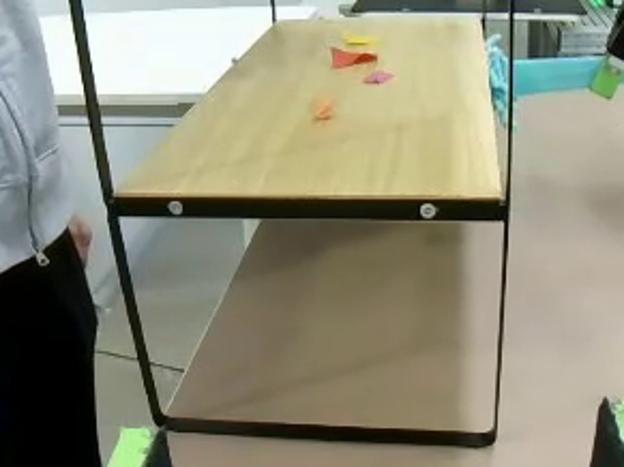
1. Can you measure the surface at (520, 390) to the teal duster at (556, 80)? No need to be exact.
Roughly 29 centimeters.
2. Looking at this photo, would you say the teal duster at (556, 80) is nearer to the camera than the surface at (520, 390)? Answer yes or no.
No.
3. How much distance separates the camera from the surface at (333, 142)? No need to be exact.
Roughly 44 centimeters.
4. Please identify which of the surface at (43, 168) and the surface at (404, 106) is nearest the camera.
The surface at (404, 106).
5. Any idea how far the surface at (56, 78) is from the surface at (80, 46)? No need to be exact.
Roughly 96 centimeters.
